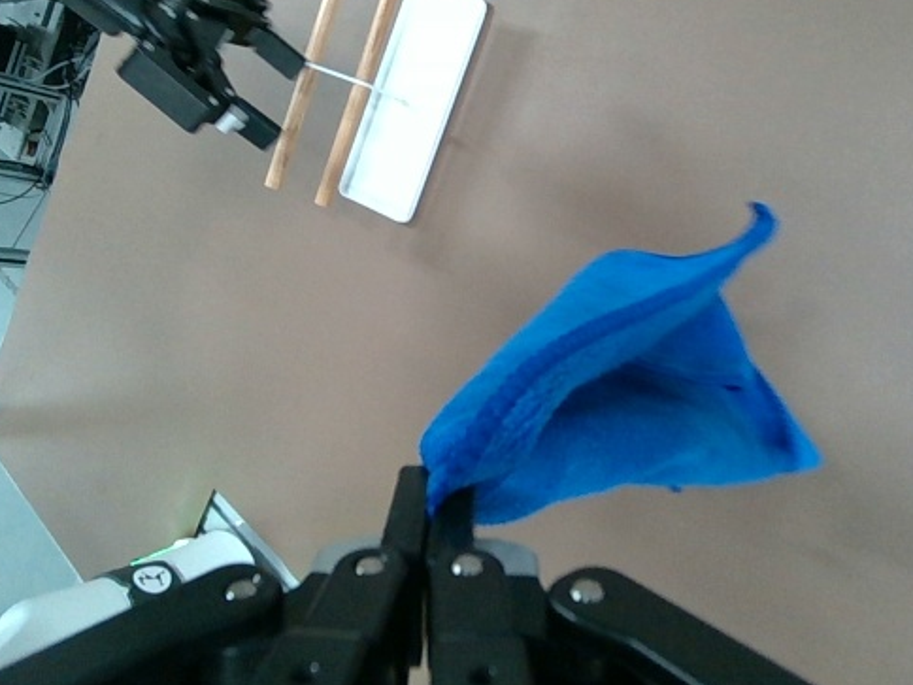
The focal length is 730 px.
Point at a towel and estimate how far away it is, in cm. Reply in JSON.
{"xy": [636, 395], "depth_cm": 19.2}
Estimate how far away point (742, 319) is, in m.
0.567
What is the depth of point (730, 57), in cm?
59.3
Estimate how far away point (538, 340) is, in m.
0.164
